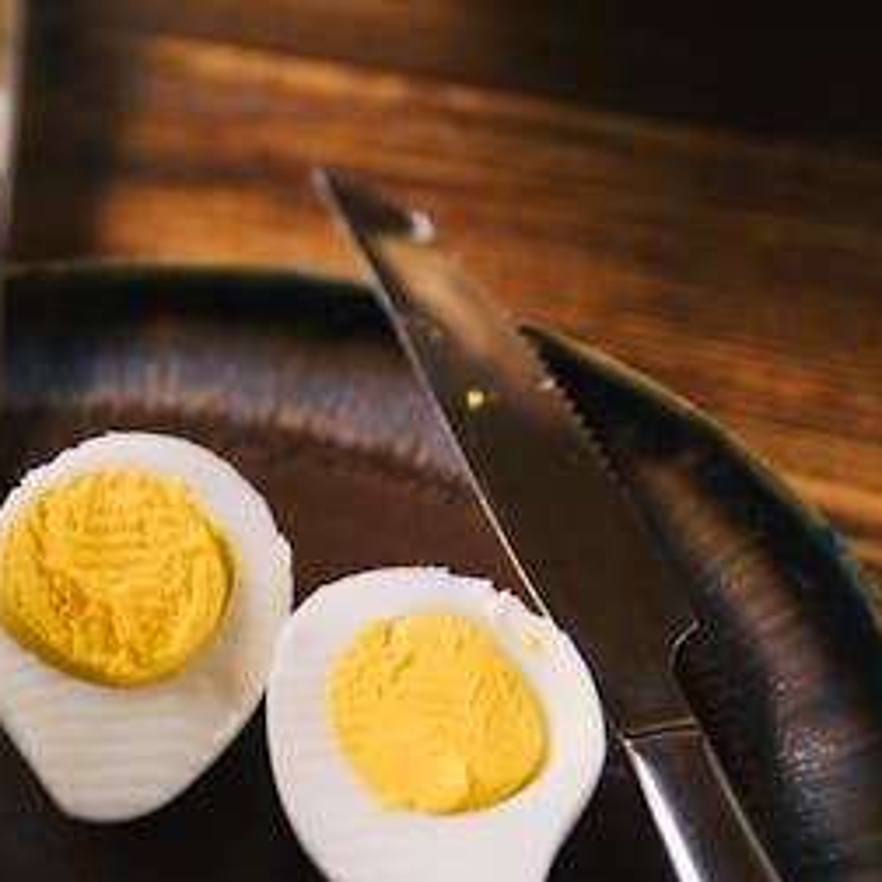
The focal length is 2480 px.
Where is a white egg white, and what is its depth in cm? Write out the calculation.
Location: (155, 715)
Endpoints: (64, 810), (218, 456)
Size in the image = √((218 - 64)² + (810 - 456)²) = 386 px
Real size ≈ 5.0 cm
Depth = focal length × real size / size in the image = 2480 × 5.0 / 386 = 32.1 cm
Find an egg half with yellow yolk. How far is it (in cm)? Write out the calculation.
Location: (124, 617)
Endpoints: (82, 817), (162, 435)
Size in the image = √((162 - 82)² + (817 - 435)²) = 390 px
Real size ≈ 5.2 cm
Depth = focal length × real size / size in the image = 2480 × 5.2 / 390 = 33.1 cm
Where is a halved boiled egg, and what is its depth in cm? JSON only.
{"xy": [432, 750], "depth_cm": 31.7}
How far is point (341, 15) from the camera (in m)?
0.49
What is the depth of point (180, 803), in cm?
32.6
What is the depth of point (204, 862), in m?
0.32
